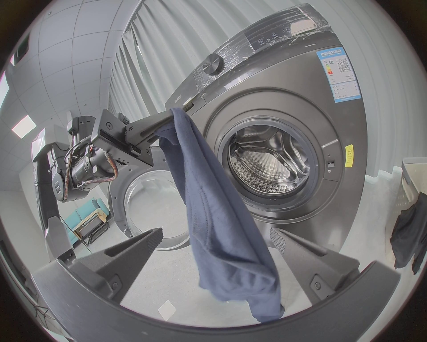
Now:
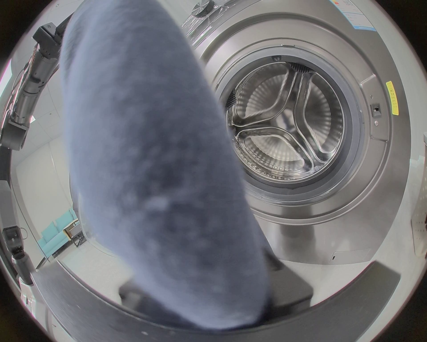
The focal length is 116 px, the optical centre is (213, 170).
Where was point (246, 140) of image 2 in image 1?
[244, 153]
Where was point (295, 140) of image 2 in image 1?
[282, 158]
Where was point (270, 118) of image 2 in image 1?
[264, 140]
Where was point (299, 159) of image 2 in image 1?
[285, 171]
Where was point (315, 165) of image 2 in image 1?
[299, 176]
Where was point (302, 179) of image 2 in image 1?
[281, 193]
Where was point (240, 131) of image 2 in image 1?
[239, 147]
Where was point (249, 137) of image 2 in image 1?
[247, 152]
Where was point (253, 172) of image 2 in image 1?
[246, 186]
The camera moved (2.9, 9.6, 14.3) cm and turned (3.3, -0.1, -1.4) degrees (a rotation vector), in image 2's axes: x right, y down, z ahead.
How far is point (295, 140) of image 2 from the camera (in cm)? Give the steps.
Same point in image 1: (282, 158)
Lens distortion: too large to triangulate
Depth by eye ≈ 40.0 cm
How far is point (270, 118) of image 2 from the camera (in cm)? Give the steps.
Same point in image 1: (264, 140)
Lens distortion: too large to triangulate
Depth by eye ≈ 42.2 cm
